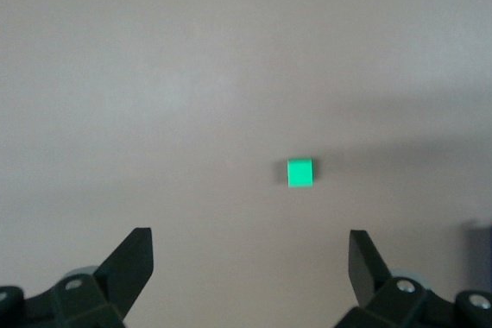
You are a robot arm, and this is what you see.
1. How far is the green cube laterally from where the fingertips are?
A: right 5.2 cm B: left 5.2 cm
A
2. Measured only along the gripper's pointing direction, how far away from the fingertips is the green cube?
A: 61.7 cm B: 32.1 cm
B
